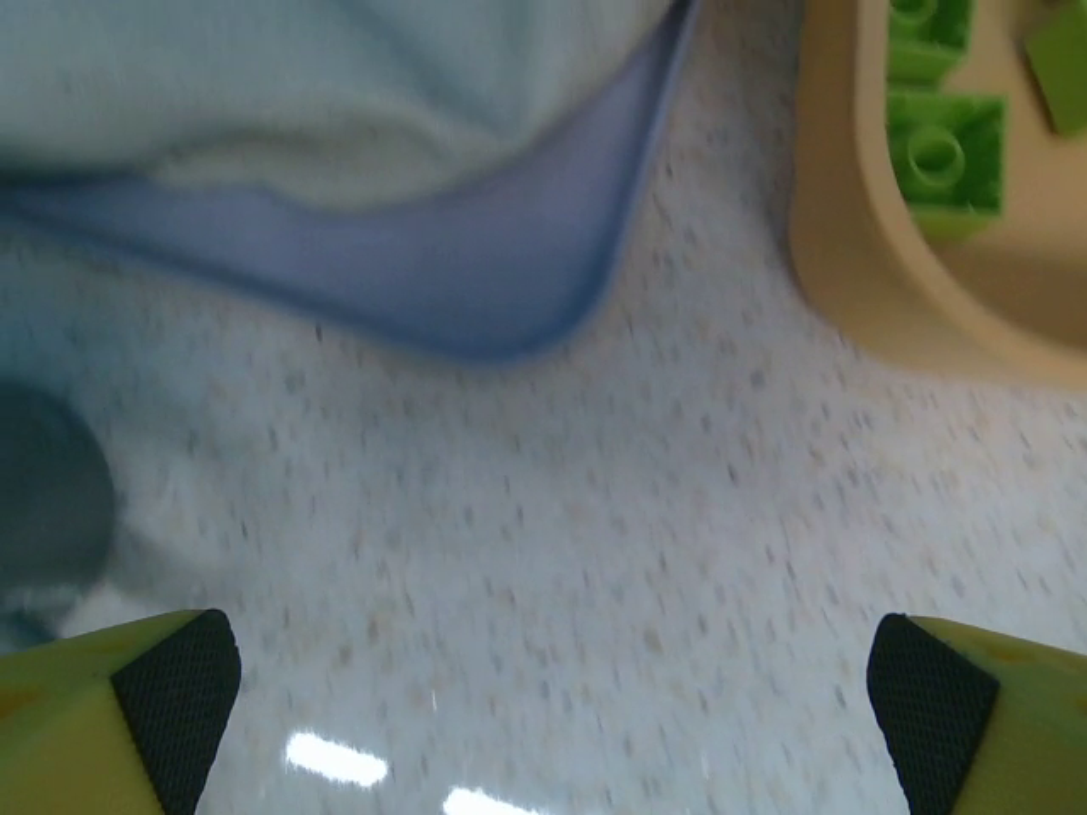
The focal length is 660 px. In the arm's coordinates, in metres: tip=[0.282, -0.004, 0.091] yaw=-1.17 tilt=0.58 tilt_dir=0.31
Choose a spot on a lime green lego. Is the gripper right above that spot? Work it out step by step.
Lime green lego: at (1058, 43)
Where the gripper would land: (536, 570)
Error right in the image ≈ 0.135 m
Error up in the image ≈ 0.137 m
Image right, in the arm's axes = (cos(yaw), sin(yaw)) = (cos(-1.17), sin(-1.17)) = (0.390, -0.921)
Image up, in the arm's axes = (-sin(yaw), cos(yaw)) = (0.921, 0.390)
Move = error right × image right + error up × image up = 0.135 × (0.390, -0.921) + 0.137 × (0.921, 0.390) = (0.179, -0.071) m
Target = tip + move = (0.282, -0.004) + (0.179, -0.071) = (0.461, -0.075) m
Length of the move = √(0.179² + (-0.071)²) = 0.193 m
Lined up (within 0.02 m)? 0.193 ≥ 0.02, so no
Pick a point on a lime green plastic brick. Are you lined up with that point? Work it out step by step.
Lime green plastic brick: at (945, 136)
Where the gripper would land: (536, 570)
Error right in the image ≈ 0.097 m
Error up in the image ≈ 0.106 m
Image right, in the arm's axes = (cos(yaw), sin(yaw)) = (cos(-1.17), sin(-1.17)) = (0.390, -0.921)
Image up, in the arm's axes = (-sin(yaw), cos(yaw)) = (0.921, 0.390)
Move = error right × image right + error up × image up = 0.097 × (0.390, -0.921) + 0.106 × (0.921, 0.390) = (0.135, -0.048) m
Target = tip + move = (0.282, -0.004) + (0.135, -0.048) = (0.417, -0.052) m
Length of the move = √(0.135² + (-0.048)²) = 0.143 m
Lined up (within 0.02 m)? 0.143 ≥ 0.02, so no
